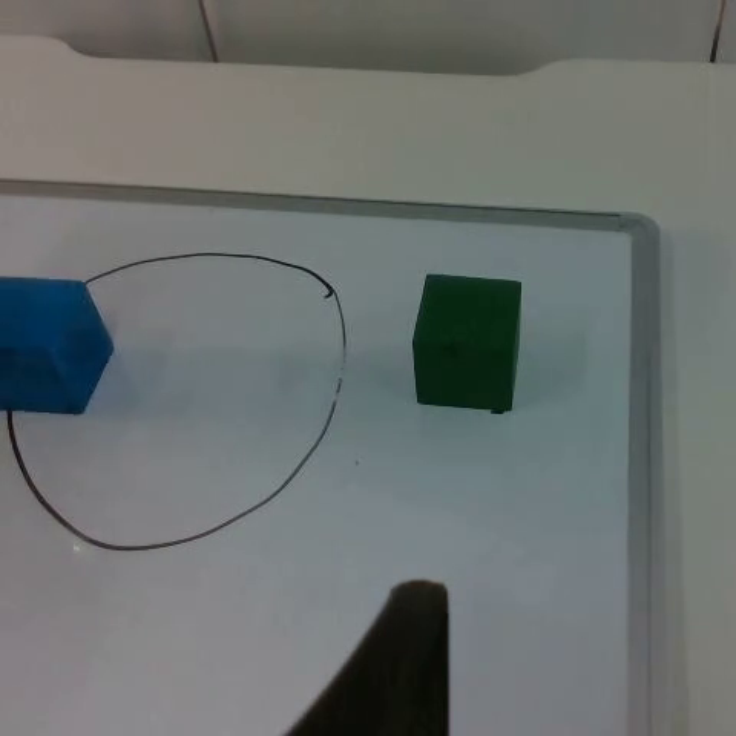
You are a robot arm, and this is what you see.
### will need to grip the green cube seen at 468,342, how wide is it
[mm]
50 millimeters

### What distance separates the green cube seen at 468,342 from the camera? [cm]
44.9 centimeters

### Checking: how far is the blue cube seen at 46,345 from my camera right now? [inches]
17.5 inches

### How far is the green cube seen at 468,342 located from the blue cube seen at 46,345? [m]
0.199 meters

